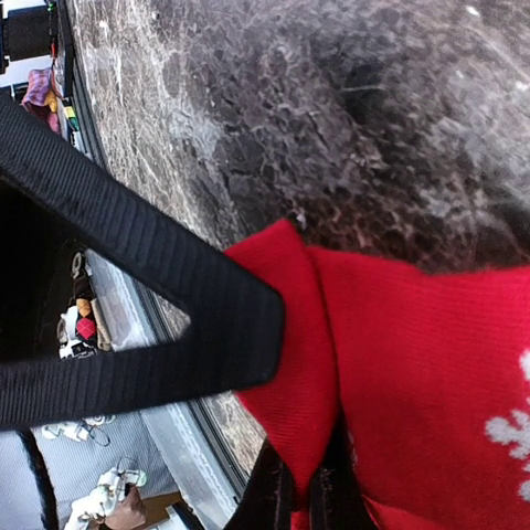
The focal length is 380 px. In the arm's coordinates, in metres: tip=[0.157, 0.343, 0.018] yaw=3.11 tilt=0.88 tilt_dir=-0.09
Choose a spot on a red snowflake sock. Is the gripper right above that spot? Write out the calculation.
Red snowflake sock: at (497, 394)
Spot straight below the gripper: (323, 442)
Offset right in the picture ≈ 0.043 m
Offset up in the picture ≈ 0.054 m
Picture right, in the arm's axes = (cos(yaw), sin(yaw)) = (cos(3.11), sin(3.11)) = (-1.000, 0.032)
Picture up, in the arm's axes = (-sin(yaw), cos(yaw)) = (-0.032, -1.000)
Move = offset right × picture right + offset up × picture up = 0.043 × (-1.000, 0.032) + 0.054 × (-0.032, -1.000) = (-0.045, -0.053) m
Target = tip + move = (0.157, 0.343) + (-0.045, -0.053) = (0.112, 0.290) m
Length of the move = √((-0.045)² + (-0.053)²) = 0.070 m
Lined up (within 0.02 m)? 0.070 ≥ 0.02, so no
